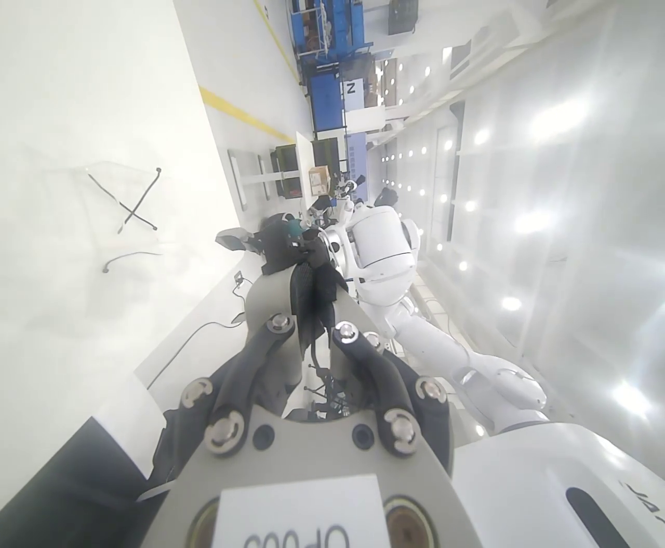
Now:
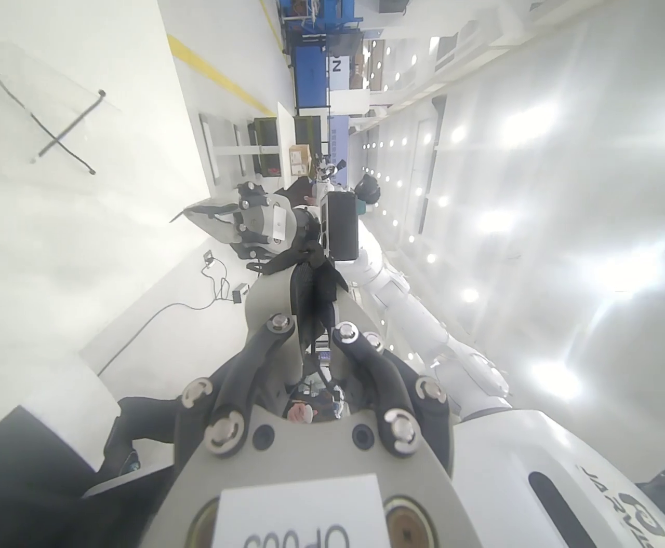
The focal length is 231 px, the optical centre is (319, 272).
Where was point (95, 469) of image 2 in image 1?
[146, 476]
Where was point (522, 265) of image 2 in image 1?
[569, 268]
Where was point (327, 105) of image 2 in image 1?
[343, 125]
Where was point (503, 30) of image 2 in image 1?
[518, 31]
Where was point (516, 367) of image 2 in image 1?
[575, 383]
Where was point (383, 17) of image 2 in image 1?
[392, 38]
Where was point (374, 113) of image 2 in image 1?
[390, 127]
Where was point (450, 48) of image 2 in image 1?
[464, 55]
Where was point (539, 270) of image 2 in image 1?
[590, 272]
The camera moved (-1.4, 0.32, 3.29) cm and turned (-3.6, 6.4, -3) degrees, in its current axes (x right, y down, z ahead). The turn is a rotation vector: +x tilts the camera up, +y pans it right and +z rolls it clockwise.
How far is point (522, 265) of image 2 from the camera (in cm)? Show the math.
Same point in image 1: (569, 268)
Lens distortion: small
Without the rotation = (569, 268) rotated by (3.6, -6.4, 3) degrees = (519, 266)
Disparity in x = 519 − 522 = -3 px, too small to triangulate
Estimated depth ≈ 389.3 cm
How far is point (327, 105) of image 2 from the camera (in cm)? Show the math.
Same point in image 1: (343, 125)
Lens distortion: small
Without the rotation = (343, 125) rotated by (3.6, -6.4, 3) degrees = (326, 106)
Disparity in x = 326 − 327 = -1 px, too small to triangulate
Estimated depth ≈ 520.6 cm
